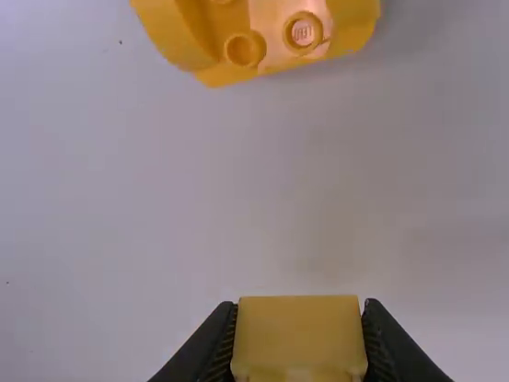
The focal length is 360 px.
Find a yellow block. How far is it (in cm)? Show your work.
Location: (299, 354)
Edge pixels: (234, 350), (364, 350)
Size in pixels = 364 − 234 = 130 px
Actual size ≈ 3.0 cm
Distance from the camera = focal length × actual size / size in pixels = 360 × 3.0 / 130 = 8.3 cm
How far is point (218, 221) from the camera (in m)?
0.149
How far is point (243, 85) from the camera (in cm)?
12.0
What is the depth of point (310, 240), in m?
0.145
